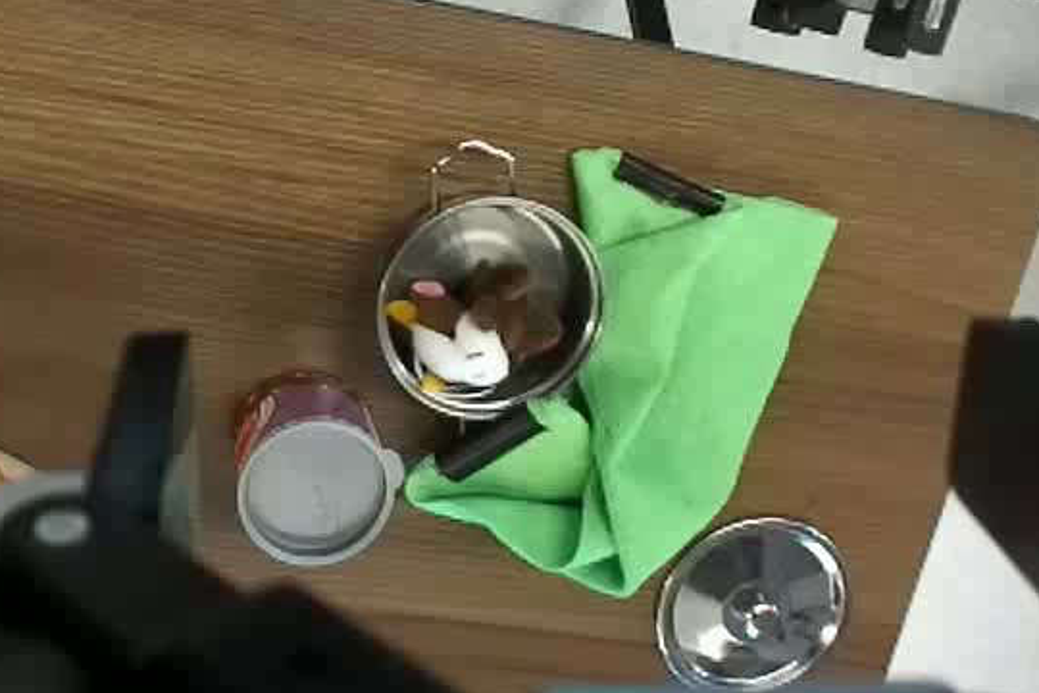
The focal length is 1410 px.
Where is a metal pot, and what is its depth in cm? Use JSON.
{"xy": [493, 235], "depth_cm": 61.5}
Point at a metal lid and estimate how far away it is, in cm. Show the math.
Location: (753, 603)
Opposite edges: (657, 603), (847, 603)
Span in pixels = 847 - 657 = 190 px
Real span ≈ 9.5 cm
Depth = focal length × real span / span in pixels = 1410 × 9.5 / 190 = 70.5 cm
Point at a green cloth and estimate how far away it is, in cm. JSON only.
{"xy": [699, 339], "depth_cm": 64.0}
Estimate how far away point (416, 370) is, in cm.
61.5
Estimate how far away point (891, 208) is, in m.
0.64
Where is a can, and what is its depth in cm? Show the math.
Location: (320, 484)
Opposite edges: (317, 372), (317, 566)
Span in pixels = 566 - 372 = 194 px
Real span ≈ 8.3 cm
Depth = focal length × real span / span in pixels = 1410 × 8.3 / 194 = 60.3 cm
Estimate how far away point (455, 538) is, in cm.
65.8
